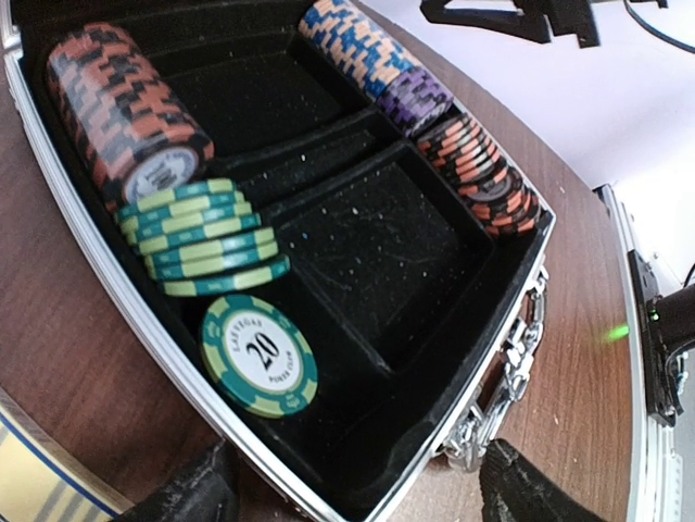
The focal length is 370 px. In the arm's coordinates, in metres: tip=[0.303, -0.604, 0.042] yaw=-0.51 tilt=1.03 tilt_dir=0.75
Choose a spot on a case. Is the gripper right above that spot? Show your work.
Case: at (406, 337)
Where the gripper would land: (355, 461)
Error right in the image: about 0.031 m
Error up in the image: about 0.049 m
Image right, in the arm's axes = (cos(yaw), sin(yaw)) = (cos(-0.51), sin(-0.51)) = (0.873, -0.488)
Image up, in the arm's axes = (-sin(yaw), cos(yaw)) = (0.488, 0.873)
Move = error right * image right + error up * image up = 0.031 * (0.873, -0.488) + 0.049 * (0.488, 0.873) = (0.051, 0.028) m
Target = tip + move = (0.303, -0.604) + (0.051, 0.028) = (0.354, -0.576) m
Distance to move = sqrt(0.051^2 + 0.028^2) = 0.058 m
Lined up (within 0.02 m)? 0.058 >= 0.02, so no
